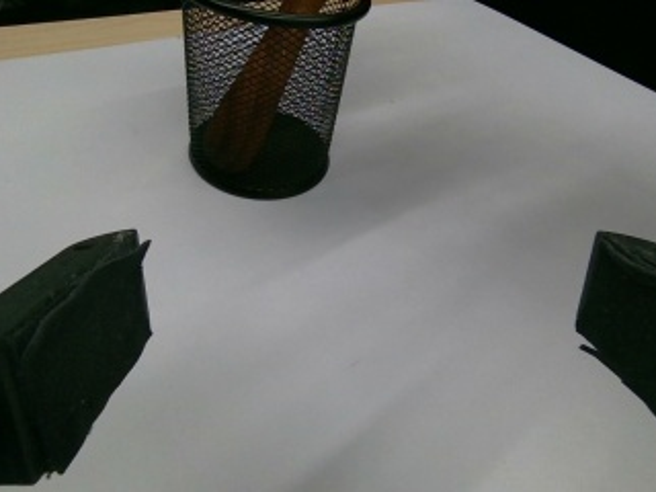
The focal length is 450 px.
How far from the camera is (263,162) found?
23.2cm

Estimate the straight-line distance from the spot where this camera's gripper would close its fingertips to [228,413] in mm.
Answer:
88

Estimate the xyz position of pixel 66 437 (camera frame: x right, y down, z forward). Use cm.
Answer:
(-3.7, 2.7, 6.2)

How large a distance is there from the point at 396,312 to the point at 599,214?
0.17 meters

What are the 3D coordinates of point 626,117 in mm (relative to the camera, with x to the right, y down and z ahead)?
(271, -116, 397)

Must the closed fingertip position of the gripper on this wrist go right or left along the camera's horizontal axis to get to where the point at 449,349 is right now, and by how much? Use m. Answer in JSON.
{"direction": "right", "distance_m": 0.043}

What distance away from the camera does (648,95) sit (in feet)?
1.45

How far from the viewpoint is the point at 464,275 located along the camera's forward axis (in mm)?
231

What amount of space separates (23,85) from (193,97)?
139 mm

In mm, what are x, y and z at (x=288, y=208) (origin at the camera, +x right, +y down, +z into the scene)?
(-22, -21, 244)

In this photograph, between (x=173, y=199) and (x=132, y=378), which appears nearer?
(x=132, y=378)

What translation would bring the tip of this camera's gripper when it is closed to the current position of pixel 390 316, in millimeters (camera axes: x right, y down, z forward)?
(18, 25, 92)

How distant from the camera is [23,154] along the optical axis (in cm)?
23.8

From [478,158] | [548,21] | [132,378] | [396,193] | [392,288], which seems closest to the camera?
[132,378]

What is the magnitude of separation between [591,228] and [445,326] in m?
0.14

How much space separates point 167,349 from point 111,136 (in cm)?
14.8

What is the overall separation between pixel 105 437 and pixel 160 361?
3.1 centimetres

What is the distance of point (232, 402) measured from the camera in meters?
0.17

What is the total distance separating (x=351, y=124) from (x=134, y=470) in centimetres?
24.3

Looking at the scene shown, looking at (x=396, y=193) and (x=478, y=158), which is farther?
(x=478, y=158)

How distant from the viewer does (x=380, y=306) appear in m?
0.21

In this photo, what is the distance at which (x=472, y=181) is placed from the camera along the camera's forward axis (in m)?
0.29

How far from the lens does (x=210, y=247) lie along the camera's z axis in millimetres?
216

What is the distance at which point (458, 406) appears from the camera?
180 millimetres

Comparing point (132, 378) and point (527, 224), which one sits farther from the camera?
point (527, 224)

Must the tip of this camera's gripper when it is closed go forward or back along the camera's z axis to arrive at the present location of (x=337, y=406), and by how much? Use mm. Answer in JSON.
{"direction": "forward", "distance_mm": 59}

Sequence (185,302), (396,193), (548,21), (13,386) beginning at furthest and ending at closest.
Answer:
(548,21) → (396,193) → (185,302) → (13,386)
